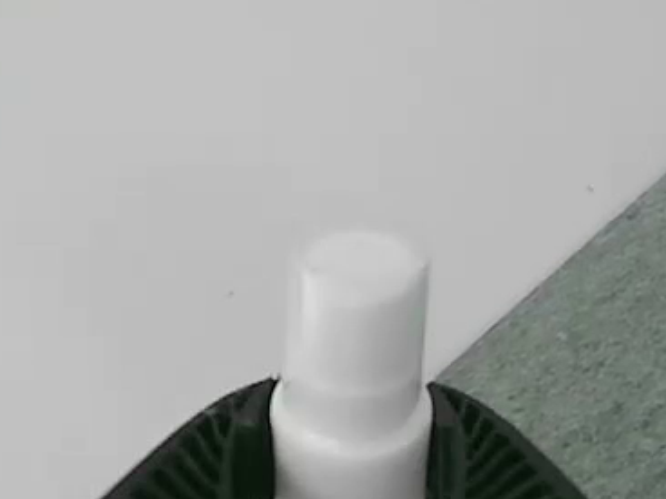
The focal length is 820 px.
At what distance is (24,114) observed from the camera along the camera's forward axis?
0.34 meters

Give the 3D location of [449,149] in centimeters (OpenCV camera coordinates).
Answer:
(5.5, -4.7, 38.0)

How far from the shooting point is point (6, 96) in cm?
34.2

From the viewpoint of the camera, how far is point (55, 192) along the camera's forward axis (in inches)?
14.03

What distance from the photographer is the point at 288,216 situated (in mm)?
377

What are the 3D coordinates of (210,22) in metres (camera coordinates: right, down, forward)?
(-0.051, -0.095, 0.345)

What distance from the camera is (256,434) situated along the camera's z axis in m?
0.12

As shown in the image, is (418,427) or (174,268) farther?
(174,268)

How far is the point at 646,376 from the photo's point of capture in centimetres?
29.8

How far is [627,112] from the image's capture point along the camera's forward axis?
1.262ft

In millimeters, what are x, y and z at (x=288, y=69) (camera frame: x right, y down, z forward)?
(-19, -78, 357)

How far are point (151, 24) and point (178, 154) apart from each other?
2.17 inches

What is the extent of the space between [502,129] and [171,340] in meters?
0.18

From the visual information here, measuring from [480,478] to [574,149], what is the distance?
1.015 feet

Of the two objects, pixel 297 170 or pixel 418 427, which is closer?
pixel 418 427

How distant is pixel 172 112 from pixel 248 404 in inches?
9.86

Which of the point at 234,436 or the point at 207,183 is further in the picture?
the point at 207,183

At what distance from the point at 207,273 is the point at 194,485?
279 millimetres

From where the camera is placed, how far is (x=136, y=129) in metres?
0.35

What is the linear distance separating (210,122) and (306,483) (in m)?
0.26

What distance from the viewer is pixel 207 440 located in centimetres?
11.5
